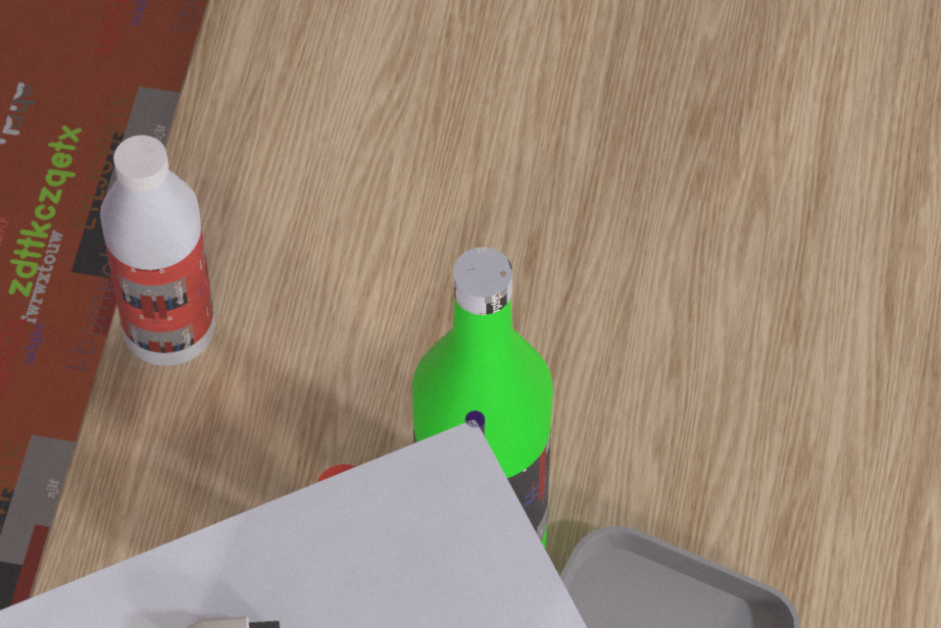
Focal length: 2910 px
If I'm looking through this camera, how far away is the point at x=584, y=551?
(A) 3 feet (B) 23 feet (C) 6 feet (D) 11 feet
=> C
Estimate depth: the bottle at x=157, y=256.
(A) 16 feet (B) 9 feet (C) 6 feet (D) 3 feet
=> C
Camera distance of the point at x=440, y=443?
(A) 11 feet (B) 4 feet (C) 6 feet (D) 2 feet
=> B
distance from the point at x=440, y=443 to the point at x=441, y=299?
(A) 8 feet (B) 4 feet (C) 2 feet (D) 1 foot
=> C
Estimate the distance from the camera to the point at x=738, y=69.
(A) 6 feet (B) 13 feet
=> A
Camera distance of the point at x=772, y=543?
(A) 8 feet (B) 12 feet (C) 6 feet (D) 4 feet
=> C
